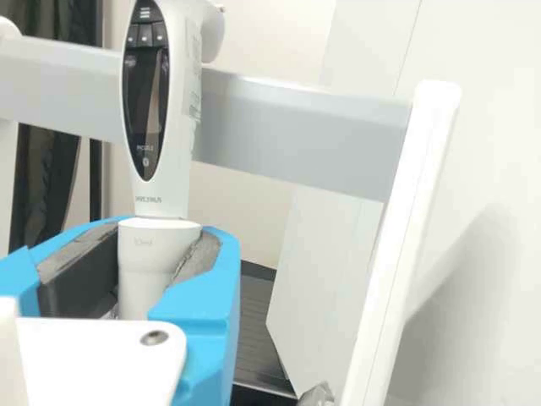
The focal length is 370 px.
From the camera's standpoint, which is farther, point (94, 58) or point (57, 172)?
point (57, 172)

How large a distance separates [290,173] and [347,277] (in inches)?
7.38

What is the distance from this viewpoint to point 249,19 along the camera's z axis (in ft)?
3.080

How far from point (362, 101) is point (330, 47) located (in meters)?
0.268

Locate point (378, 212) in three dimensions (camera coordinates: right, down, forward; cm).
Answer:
(8.8, 0.8, 31.2)

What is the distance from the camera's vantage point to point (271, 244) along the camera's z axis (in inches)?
42.73

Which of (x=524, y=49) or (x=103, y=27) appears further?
(x=103, y=27)

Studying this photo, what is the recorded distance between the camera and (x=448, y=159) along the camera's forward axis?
0.248 metres

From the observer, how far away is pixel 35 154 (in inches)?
38.48

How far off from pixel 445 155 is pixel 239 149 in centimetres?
10.3

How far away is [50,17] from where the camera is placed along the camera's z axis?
0.959 m

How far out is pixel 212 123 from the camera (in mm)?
201

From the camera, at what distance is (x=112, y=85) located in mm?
213

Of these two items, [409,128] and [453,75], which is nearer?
[409,128]

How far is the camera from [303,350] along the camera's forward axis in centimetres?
42.3

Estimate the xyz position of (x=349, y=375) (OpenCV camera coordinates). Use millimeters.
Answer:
(39, 88, 190)

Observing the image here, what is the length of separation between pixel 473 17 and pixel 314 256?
0.878ft
